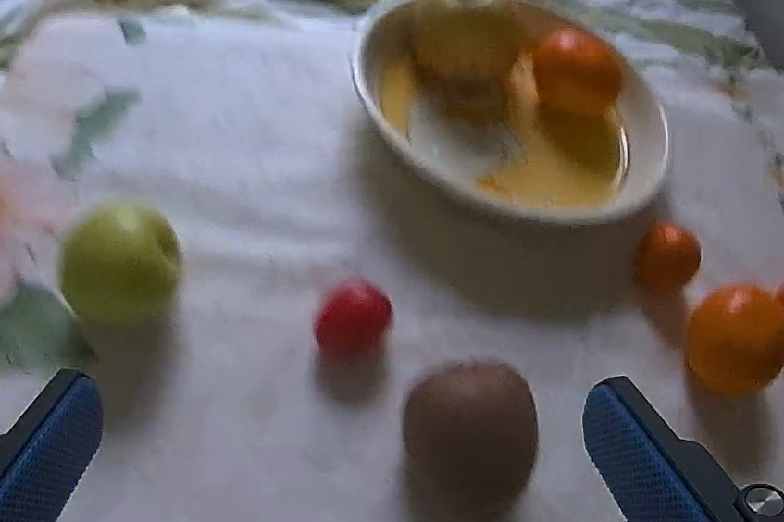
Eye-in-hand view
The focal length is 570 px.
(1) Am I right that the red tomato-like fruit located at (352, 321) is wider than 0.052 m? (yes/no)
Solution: No.
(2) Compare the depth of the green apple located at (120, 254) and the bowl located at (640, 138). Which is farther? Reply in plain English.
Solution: My answer is the bowl.
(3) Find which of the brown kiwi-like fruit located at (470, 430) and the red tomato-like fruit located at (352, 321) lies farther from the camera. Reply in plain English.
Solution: The red tomato-like fruit, it's more distant.
